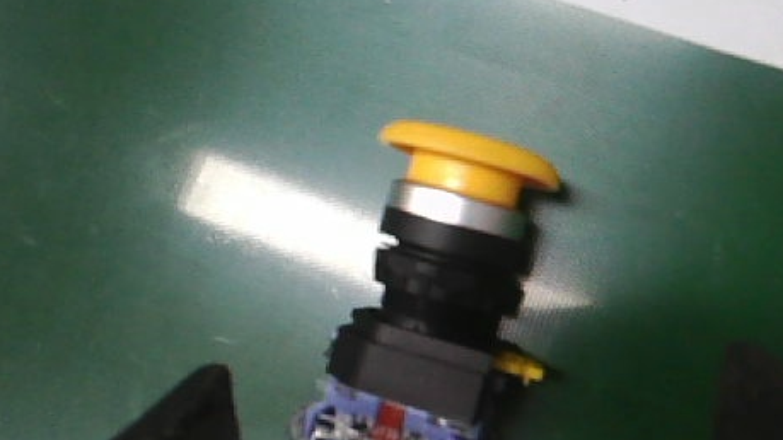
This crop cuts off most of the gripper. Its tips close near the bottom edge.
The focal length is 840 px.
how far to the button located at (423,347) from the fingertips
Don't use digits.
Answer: four centimetres
